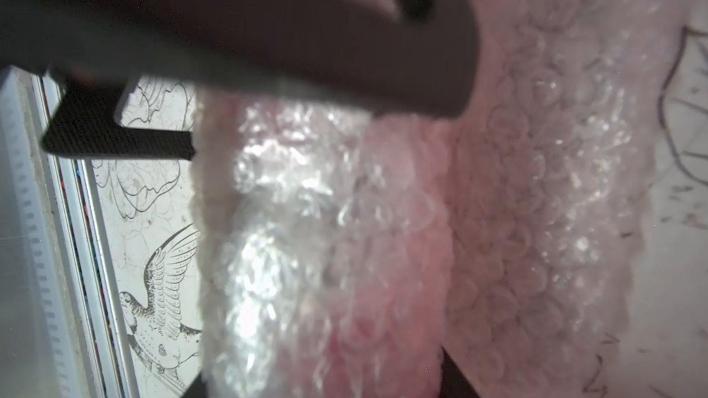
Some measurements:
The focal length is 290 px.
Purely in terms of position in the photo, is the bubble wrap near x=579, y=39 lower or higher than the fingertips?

higher

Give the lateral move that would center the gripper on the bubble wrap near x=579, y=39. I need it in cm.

right 6.8 cm

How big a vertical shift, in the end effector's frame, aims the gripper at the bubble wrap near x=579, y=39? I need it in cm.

up 8.4 cm

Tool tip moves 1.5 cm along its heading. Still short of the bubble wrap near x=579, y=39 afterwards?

yes

